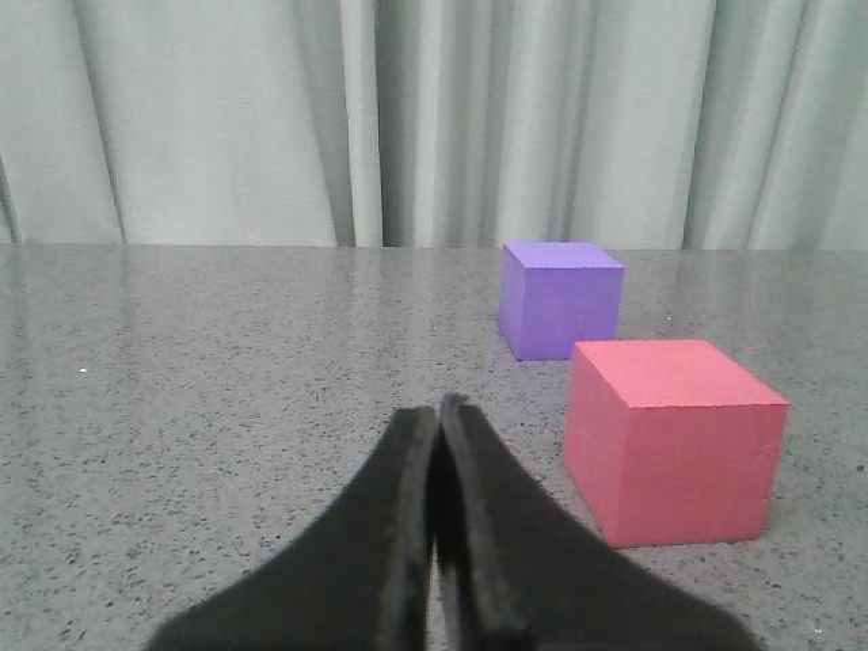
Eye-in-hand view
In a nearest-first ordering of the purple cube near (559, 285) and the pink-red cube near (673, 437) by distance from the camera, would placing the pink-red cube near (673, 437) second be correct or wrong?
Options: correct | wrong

wrong

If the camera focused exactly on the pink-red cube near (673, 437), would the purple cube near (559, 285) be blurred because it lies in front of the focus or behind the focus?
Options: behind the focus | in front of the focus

behind the focus

